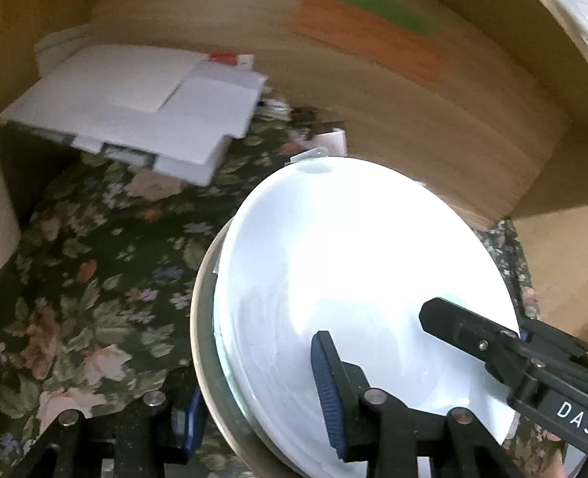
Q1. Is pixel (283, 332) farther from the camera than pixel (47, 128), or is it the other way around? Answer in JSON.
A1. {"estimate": "pixel (47, 128)"}

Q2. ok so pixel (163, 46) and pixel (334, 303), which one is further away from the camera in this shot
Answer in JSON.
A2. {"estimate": "pixel (163, 46)"}

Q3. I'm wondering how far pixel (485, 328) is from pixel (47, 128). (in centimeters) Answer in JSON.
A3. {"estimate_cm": 29.7}

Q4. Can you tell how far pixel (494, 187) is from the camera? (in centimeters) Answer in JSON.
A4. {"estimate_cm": 47.3}

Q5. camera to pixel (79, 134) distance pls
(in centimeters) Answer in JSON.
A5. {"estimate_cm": 15.5}

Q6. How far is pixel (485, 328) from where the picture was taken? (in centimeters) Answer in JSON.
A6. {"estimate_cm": 11.1}

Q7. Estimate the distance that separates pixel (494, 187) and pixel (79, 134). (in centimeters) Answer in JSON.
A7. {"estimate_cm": 62.2}

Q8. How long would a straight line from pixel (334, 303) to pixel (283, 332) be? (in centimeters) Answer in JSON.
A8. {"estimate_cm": 3.4}

